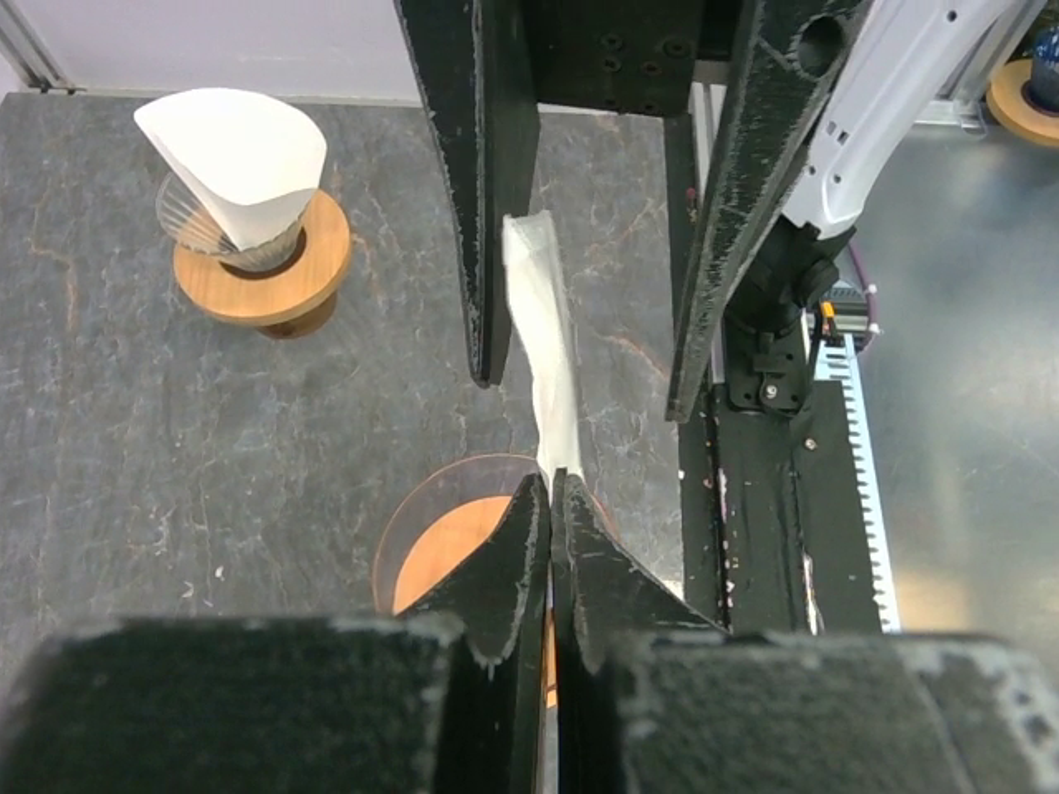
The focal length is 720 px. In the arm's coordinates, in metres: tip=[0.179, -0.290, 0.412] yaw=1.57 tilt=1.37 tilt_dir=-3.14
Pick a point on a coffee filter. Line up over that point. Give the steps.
Coffee filter: at (543, 331)
Where the gripper would land: (564, 691)
Gap right in the image ≈ -0.001 m
Gap up in the image ≈ 0.023 m
Image right, in the arm's axes = (cos(yaw), sin(yaw)) = (cos(1.57), sin(1.57)) = (0.001, 1.000)
Image up, in the arm's axes = (-sin(yaw), cos(yaw)) = (-1.000, 0.001)
Move = gap right * image right + gap up * image up = -0.001 * (0.001, 1.000) + 0.023 * (-1.000, 0.001) = (-0.023, -0.001) m
Goal = tip + move = (0.179, -0.290) + (-0.023, -0.001) = (0.156, -0.291) m
Distance to move = sqrt((-0.023)^2 + (-0.001)^2) = 0.023 m
Lined up already (within 0.02 m)? 0.023 >= 0.02, so no
